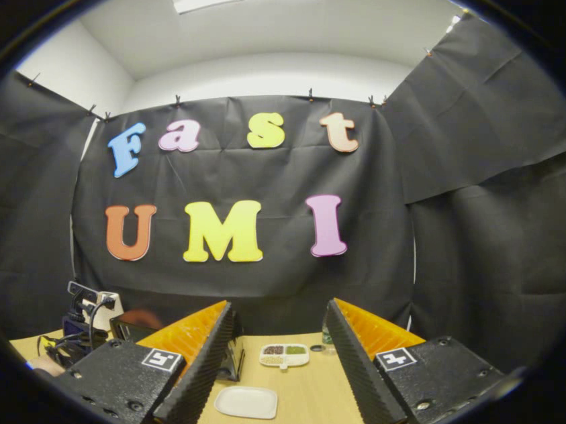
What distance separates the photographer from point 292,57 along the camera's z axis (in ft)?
5.21

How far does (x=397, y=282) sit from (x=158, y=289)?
1.14 meters

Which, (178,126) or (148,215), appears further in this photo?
(178,126)

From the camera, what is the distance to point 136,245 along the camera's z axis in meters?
0.86

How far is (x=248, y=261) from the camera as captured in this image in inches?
35.73

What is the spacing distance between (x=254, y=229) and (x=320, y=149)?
0.58m

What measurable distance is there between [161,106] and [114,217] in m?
0.85

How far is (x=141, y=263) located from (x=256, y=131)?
3.255 feet

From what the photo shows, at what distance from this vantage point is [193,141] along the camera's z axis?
106.0 cm

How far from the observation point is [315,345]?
0.65 m

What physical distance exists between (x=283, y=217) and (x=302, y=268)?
0.28 meters

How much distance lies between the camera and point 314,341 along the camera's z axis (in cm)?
67.9

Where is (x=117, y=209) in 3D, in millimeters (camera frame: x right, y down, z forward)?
(-880, -23, 893)

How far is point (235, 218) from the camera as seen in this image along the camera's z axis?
0.97m

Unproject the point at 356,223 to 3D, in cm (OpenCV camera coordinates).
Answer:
(35.4, 6.2, 98.6)

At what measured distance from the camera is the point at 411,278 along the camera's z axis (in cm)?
88.2

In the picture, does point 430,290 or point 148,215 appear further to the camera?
point 148,215

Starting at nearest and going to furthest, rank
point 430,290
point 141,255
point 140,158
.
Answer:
point 430,290 < point 141,255 < point 140,158

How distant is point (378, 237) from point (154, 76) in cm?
262.4

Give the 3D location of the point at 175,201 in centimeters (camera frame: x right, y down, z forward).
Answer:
(-53.0, -6.2, 96.9)

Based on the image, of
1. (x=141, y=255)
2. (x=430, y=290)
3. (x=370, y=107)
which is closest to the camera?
(x=430, y=290)

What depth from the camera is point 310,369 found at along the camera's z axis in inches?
19.03
